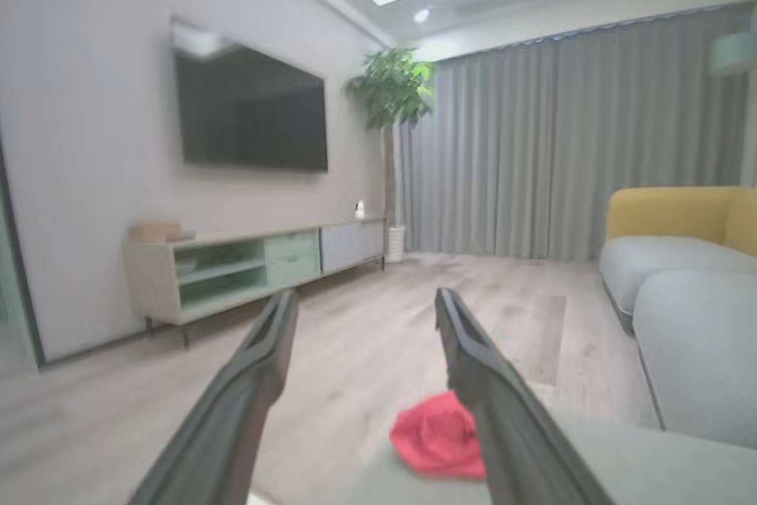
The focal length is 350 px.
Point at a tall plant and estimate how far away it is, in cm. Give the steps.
Position in the image: (397, 84)
Opposite edges: (389, 48), (389, 224)
Size in pixels = 224 - 48 = 176 px
True size ~ 156.4 cm
Distance from the camera = focal length * true size / size in pixels = 350 * 156.4 / 176 = 311.0 cm
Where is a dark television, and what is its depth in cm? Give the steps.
Position in the image: (249, 112)
Opposite edges: (245, 166), (253, 49)
Size in pixels = sqrt((253 - 245)**2 + (166 - 49)**2) = 117 px
True size ~ 70.3 cm
Distance from the camera = focal length * true size / size in pixels = 350 * 70.3 / 117 = 210.3 cm
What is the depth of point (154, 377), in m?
1.390
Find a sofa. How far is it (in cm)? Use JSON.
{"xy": [713, 212], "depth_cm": 209.4}
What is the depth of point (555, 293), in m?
2.284
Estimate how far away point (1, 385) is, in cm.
135.4
